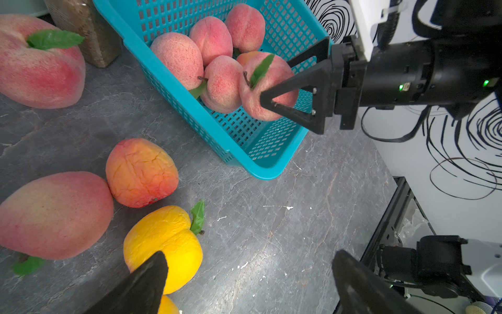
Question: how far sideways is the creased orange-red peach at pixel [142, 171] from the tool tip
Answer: 10.9 centimeters to the left

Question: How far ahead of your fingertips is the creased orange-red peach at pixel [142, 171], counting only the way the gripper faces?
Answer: 9.2 centimeters

